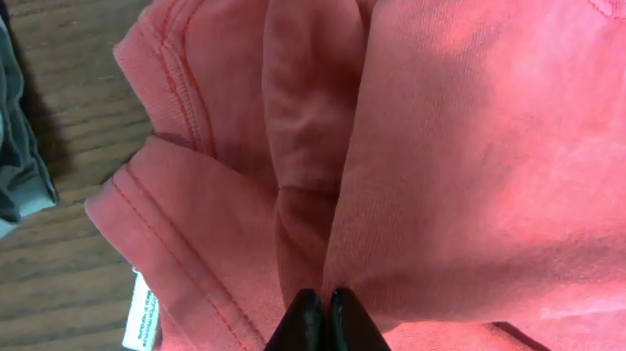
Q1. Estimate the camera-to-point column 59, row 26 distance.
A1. 15.3cm

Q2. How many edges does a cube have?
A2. Twelve edges

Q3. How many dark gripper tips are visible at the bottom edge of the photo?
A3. Two

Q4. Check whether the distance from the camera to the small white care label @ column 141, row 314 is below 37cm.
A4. yes

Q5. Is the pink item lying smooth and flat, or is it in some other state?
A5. It is rumpled, with loose folds.

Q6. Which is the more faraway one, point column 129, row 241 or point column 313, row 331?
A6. point column 129, row 241

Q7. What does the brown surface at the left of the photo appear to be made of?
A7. It appears to be made of wood.

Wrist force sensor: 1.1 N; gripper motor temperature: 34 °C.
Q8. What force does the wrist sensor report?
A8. 1.1 N

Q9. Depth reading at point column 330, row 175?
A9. 13.8cm

